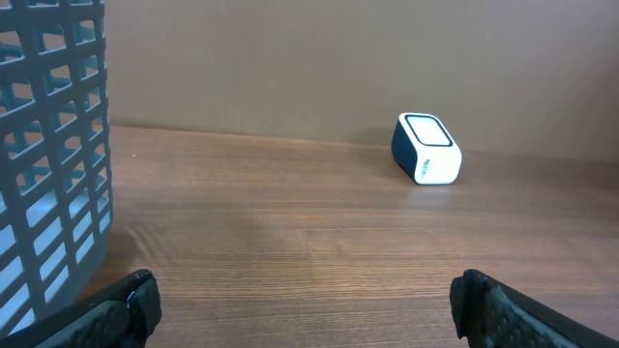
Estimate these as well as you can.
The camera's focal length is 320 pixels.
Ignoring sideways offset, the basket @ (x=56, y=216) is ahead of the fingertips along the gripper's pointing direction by 9.9 cm.
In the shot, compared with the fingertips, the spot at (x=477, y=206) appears higher.
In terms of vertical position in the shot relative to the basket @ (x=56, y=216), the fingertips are further down.
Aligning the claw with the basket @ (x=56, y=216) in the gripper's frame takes 16.5 cm left and 4.1 cm down.
